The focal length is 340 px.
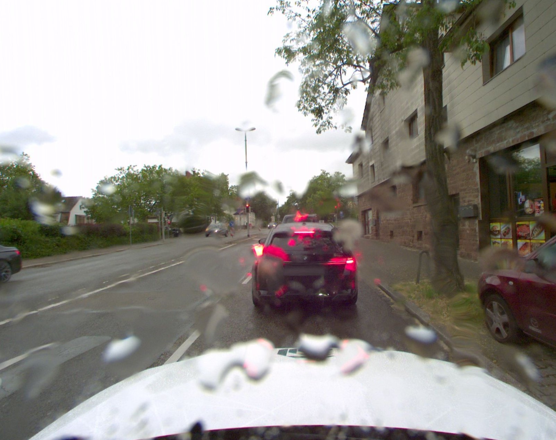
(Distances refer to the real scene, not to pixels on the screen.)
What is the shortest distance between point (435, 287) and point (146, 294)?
19.3 feet

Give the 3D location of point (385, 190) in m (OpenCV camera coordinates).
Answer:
(6.23, -1.65, 18.96)

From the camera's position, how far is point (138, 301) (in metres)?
6.97

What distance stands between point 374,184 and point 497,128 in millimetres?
11877

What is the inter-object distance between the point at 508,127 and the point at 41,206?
4700 cm

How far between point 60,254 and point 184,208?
35.6m

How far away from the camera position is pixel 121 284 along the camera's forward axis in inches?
349

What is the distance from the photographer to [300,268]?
17.5 ft

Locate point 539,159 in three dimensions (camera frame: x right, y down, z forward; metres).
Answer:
(5.88, -1.33, 7.16)

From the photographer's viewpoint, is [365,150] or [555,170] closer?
[555,170]

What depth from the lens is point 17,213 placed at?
39.9 meters

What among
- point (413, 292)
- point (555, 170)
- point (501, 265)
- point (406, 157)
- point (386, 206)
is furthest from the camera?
point (386, 206)

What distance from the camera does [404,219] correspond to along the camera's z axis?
52.1 ft

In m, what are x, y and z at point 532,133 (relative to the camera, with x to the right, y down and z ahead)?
(5.75, -1.92, 7.20)

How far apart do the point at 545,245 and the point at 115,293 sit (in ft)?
25.9

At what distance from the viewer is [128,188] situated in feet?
186

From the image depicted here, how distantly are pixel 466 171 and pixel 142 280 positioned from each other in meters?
9.98

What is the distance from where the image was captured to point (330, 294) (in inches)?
211

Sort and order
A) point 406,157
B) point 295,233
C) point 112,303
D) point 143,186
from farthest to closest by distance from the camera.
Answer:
1. point 143,186
2. point 406,157
3. point 112,303
4. point 295,233

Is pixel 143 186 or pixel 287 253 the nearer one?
pixel 287 253

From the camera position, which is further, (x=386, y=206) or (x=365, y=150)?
(x=365, y=150)

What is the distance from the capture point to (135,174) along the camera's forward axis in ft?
186

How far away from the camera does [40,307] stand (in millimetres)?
6606
